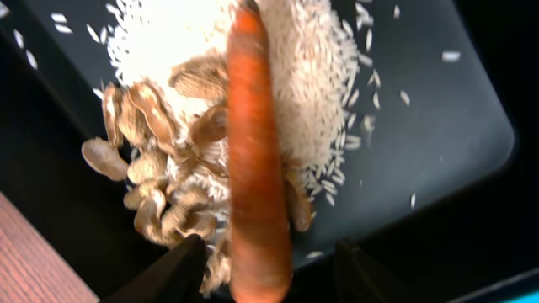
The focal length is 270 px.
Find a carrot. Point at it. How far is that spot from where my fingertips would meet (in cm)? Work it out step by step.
Where the fingertips would meet: pixel (267, 249), depth ≈ 9.5 cm
Carrot: pixel (261, 253), depth ≈ 10.2 cm
Forward = object depth - fingertip depth = 10.2 - 9.5 = 0.7 cm
Right of the fingertips ≈ -0.2 cm
Down from the fingertips ≈ 0.4 cm
Distance = √(forward² + right² + down²) = √(0.7² + (-0.2)² + 0.4²) = 0.8 cm
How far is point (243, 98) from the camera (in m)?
0.095
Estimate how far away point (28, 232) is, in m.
0.158
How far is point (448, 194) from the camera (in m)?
0.121
